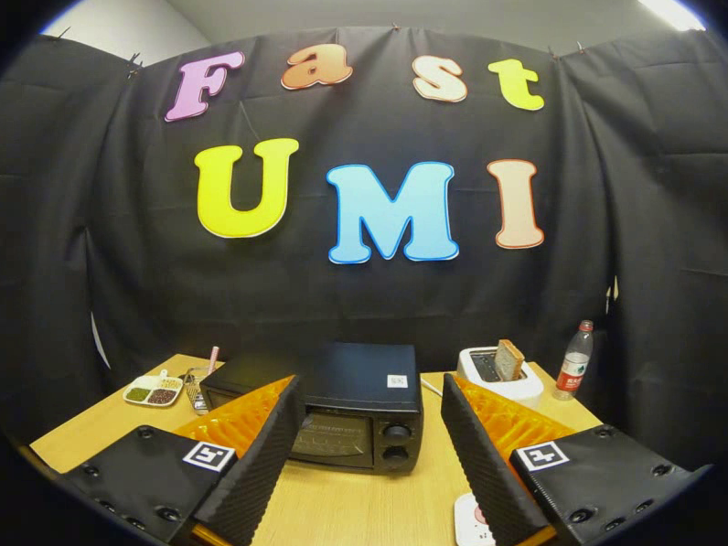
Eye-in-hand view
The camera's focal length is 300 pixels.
Q: how far away is the black toaster oven located at (345, 418) from the camera in this shot
(in cm) No need to be exact.
A: 35
Q: Find the real distance, not the image one, between the white toaster located at (498, 378) and the spot at (436, 169). (in cm) No need to be exact.
A: 64
Q: In this picture, how far from the camera is the white toaster located at (498, 378) in cm? No need to be exact.
A: 47
Q: From this vantage point, how far off is the spot at (439, 392) in cm? No need to be exact.
A: 67
Q: the depth at the spot at (376, 209) in cm? No need to be exact.
A: 80
Q: camera to the small divided dish located at (153, 391) distance pls
(in cm) No need to be exact.
A: 54
Q: What distance is the spot at (518, 216) from the camera at in cm? No need to be exact.
A: 80
Q: Give me the range from the camera to the spot at (436, 169). (in cm) No need to be exact.
A: 79
